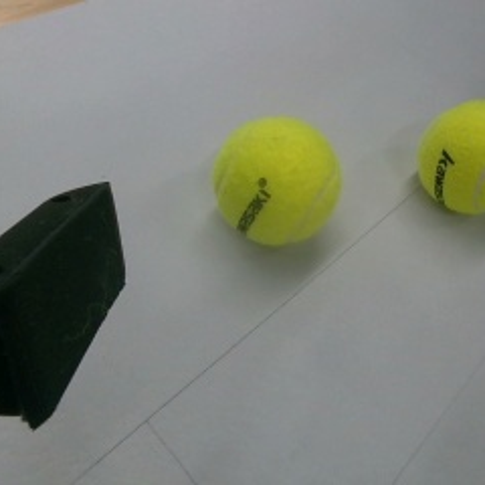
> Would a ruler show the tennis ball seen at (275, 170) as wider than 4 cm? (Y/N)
Y
